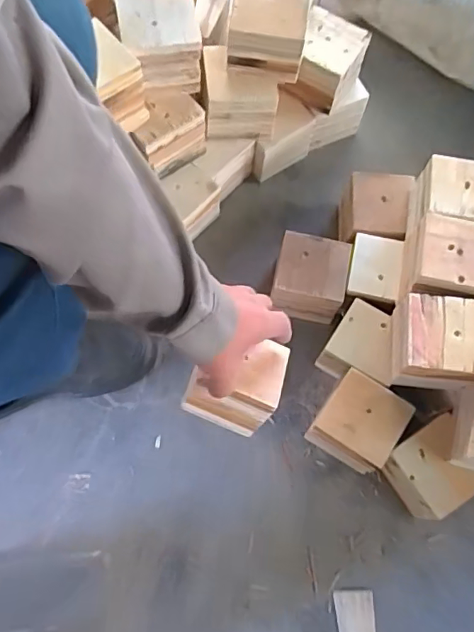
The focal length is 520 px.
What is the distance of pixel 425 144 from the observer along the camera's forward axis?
0.951 metres

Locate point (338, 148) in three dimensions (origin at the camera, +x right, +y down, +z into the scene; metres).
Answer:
(0.174, -0.286, 0.936)

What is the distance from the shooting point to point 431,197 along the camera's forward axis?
672mm

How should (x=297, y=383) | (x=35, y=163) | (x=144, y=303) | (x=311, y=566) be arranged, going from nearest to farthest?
1. (x=35, y=163)
2. (x=144, y=303)
3. (x=311, y=566)
4. (x=297, y=383)

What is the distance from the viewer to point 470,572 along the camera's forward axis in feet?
2.113

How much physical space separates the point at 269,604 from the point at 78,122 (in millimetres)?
574

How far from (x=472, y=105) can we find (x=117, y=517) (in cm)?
88.7

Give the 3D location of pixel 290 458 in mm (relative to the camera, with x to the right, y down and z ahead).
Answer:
(71, 190, 678)

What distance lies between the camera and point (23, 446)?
65.9 centimetres

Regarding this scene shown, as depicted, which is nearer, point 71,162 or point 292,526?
point 71,162

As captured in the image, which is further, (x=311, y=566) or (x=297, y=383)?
(x=297, y=383)

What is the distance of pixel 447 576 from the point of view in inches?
25.12

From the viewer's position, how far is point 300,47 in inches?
26.32

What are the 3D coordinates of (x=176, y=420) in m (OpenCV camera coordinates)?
(-0.082, 0.141, 0.683)

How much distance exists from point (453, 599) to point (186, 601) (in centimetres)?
33.2

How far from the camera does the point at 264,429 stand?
27.21 inches

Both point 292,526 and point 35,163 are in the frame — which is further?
point 292,526

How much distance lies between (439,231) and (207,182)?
1.020 feet

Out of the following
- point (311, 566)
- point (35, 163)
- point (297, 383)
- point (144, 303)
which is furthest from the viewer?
point (297, 383)

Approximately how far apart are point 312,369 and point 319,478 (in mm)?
152

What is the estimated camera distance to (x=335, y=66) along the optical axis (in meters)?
0.765

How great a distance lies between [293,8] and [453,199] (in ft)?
0.990

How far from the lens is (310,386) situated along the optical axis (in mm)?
724
